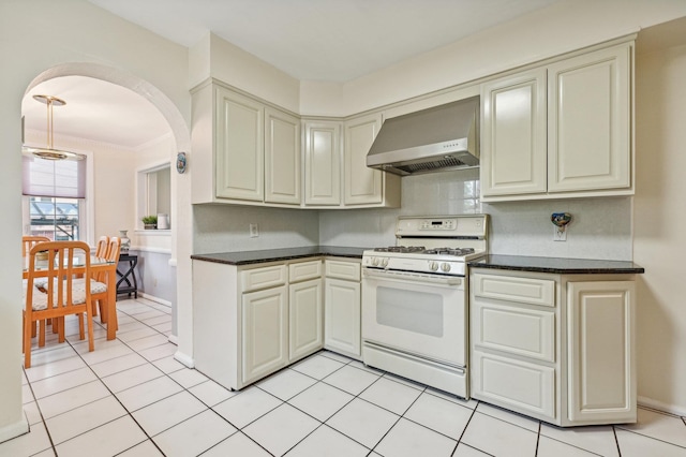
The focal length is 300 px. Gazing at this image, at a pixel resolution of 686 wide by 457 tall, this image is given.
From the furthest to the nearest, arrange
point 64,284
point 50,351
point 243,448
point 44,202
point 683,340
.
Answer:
point 44,202 > point 64,284 > point 50,351 > point 683,340 > point 243,448

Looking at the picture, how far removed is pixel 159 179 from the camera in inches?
204

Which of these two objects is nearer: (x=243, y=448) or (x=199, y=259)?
(x=243, y=448)

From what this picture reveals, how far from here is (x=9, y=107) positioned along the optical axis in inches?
62.4

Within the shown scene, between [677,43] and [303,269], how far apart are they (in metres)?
2.84

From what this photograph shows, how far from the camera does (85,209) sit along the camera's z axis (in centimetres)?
466

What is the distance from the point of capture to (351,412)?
1.83m

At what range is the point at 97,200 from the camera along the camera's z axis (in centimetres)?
467

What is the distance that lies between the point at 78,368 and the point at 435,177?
130 inches

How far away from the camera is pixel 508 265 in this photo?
1.81 metres

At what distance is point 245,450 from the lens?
1.52 meters

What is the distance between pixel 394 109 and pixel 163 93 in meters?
1.83

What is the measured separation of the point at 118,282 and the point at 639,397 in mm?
5859

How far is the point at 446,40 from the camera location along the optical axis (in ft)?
7.51

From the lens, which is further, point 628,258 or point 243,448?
point 628,258

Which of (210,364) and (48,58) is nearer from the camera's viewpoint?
(48,58)

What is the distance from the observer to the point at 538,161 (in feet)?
6.46

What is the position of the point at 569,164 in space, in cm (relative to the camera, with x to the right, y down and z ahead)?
(140, -40, 188)

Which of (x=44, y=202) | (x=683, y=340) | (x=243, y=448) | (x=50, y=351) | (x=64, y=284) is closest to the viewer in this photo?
(x=243, y=448)

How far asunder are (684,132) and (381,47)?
2034mm

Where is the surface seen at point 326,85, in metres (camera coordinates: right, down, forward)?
(-0.16, -1.38, 2.92)

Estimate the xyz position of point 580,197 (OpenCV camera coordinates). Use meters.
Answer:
(1.52, -0.20, 1.94)

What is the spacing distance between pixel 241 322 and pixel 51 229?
434cm
